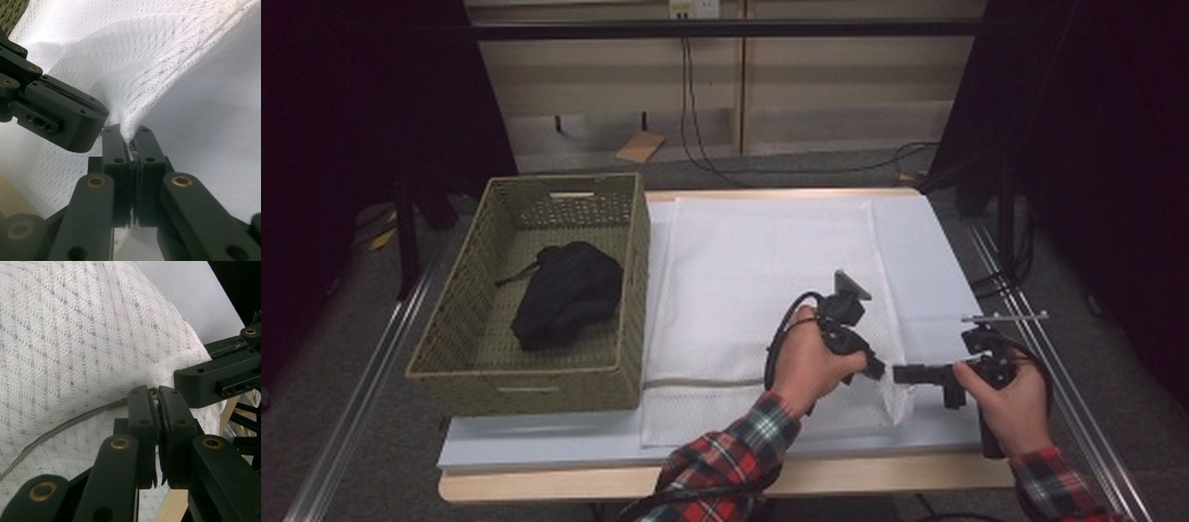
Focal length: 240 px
What is the distance between the camera and the cloth at pixel [147, 60]?
A: 13 centimetres B: 7 centimetres
A
depth of the surface at [125, 139]
A: 2 centimetres B: 10 centimetres C: 5 centimetres
B
How far is the cloth at pixel [147, 60] located from the surface at [173, 155]?
A: 3 centimetres B: 7 centimetres
B
closest to cam between the surface at [159, 159] and the surface at [229, 196]?
A: the surface at [229, 196] B: the surface at [159, 159]
B
What's the z-distance of the surface at [2, 155] from the camera?
A: 128 centimetres B: 28 centimetres C: 59 centimetres
B
Could you tell me how far apart the surface at [159, 159] and the surface at [2, 155] really are?
A: 26 centimetres B: 50 centimetres C: 98 centimetres
A
